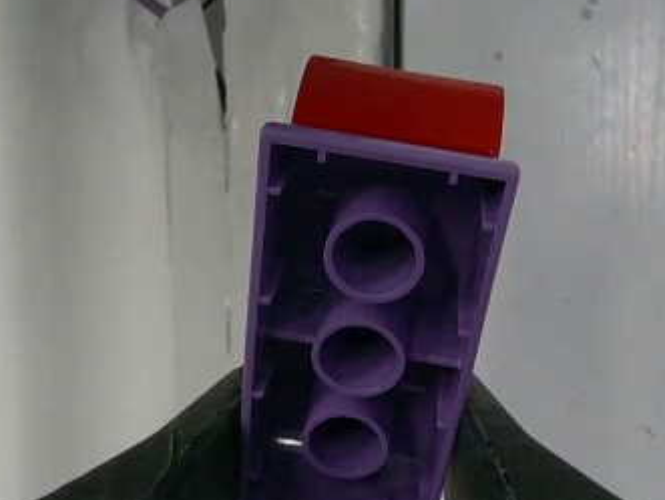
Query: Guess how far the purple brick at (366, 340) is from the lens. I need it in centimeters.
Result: 10.7 cm
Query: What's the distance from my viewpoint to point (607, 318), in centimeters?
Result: 30.0 cm
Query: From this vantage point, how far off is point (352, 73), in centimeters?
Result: 11.6 cm
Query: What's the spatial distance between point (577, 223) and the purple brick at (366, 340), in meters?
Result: 0.221 m
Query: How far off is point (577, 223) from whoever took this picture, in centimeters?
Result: 30.7 cm
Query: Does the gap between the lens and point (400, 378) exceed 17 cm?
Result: no
